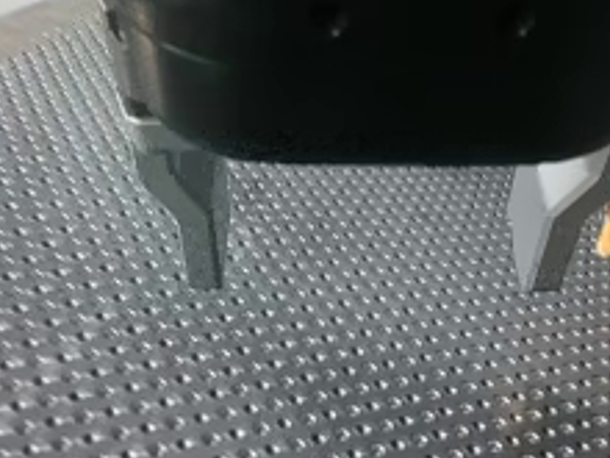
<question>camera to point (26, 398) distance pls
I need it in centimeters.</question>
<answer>About 41.8 centimeters</answer>
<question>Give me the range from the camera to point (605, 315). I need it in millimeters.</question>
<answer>About 615 millimeters</answer>
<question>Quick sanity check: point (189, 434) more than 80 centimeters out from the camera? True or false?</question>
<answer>False</answer>
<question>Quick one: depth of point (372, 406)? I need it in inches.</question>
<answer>About 18.8 inches</answer>
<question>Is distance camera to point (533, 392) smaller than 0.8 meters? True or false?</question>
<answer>True</answer>
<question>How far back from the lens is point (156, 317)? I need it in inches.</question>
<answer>About 19.3 inches</answer>
